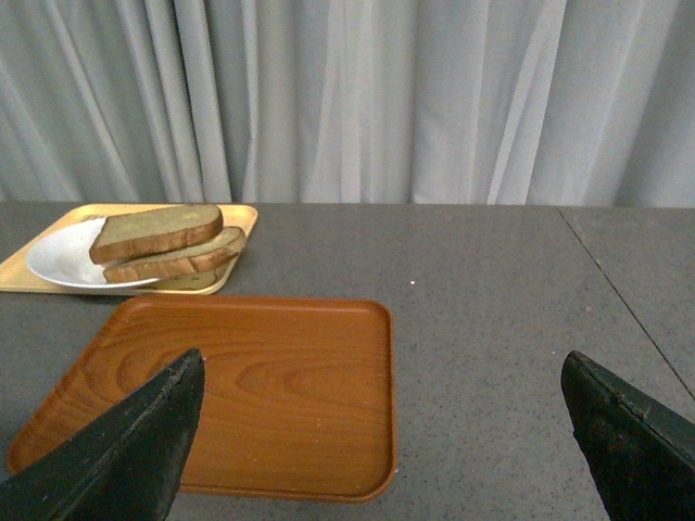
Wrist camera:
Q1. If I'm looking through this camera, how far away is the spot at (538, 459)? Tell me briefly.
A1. Estimated at 34 centimetres.

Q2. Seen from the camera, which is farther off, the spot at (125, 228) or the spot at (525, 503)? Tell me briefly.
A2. The spot at (125, 228).

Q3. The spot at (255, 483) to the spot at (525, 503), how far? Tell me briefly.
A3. Approximately 20 centimetres.

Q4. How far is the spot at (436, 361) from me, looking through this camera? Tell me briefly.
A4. Approximately 43 centimetres.

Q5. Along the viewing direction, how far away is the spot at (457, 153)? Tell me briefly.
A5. 65 centimetres from the camera.

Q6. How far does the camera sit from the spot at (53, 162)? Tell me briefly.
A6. 72 centimetres.

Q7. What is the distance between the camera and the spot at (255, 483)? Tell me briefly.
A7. I'd estimate 33 centimetres.

